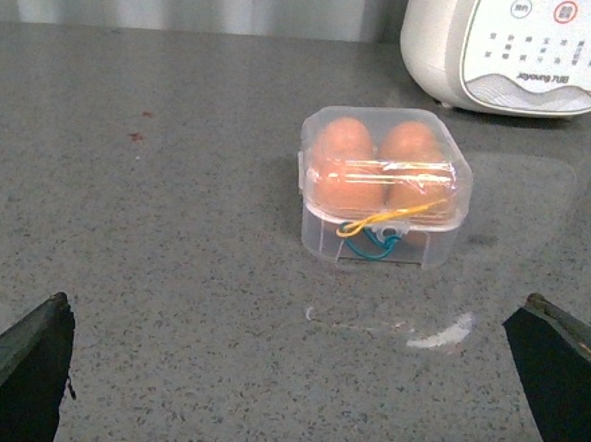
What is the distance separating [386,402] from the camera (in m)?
0.26

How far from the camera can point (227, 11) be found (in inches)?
28.67

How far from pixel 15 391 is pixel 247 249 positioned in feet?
0.86

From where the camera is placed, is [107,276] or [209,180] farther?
[209,180]

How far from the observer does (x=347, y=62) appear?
26.76 inches

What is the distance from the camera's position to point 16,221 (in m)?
0.34

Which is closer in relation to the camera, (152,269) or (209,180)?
(152,269)

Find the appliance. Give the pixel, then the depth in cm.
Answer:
(539, 4), 46.9 cm

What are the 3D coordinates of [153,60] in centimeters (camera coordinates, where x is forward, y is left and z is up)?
(62.3, 17.1, 19.2)

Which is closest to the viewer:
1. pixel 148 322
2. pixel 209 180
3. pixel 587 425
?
pixel 587 425

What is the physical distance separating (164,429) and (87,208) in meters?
0.18

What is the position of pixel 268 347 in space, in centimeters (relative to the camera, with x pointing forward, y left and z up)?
(27.5, 1.4, -6.4)

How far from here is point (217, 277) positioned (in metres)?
0.31

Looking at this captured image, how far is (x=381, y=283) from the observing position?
0.33 m

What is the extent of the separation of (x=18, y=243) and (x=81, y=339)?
0.315 feet

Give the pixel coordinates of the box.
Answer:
(385,185)

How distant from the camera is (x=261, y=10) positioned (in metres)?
0.73

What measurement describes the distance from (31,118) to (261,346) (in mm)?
331

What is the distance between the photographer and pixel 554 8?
1.544 ft
